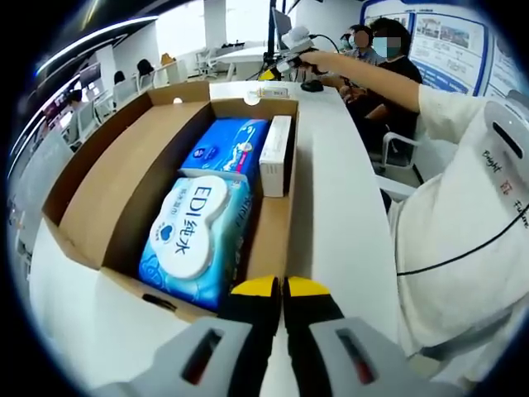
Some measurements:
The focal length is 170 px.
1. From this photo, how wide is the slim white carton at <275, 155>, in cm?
2.6
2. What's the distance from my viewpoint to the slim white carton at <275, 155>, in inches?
7.6
